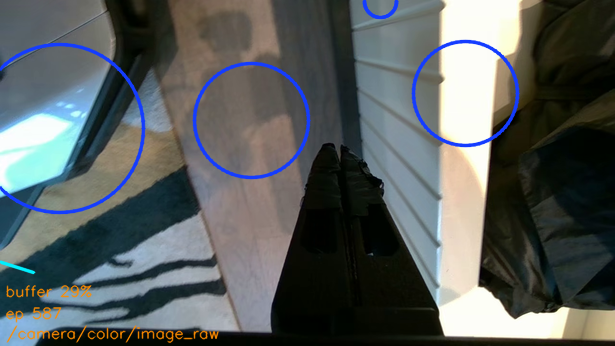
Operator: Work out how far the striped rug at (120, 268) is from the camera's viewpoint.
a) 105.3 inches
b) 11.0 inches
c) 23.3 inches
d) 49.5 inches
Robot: c
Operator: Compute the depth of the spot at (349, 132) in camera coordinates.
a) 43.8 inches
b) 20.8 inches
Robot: b
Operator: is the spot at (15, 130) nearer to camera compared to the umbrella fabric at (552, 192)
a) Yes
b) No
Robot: b
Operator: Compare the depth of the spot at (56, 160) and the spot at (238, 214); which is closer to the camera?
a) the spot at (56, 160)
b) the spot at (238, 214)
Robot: a
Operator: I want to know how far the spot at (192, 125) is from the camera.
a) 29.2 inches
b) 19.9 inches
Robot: b
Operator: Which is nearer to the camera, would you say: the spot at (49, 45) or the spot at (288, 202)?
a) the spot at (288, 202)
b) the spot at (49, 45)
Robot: b
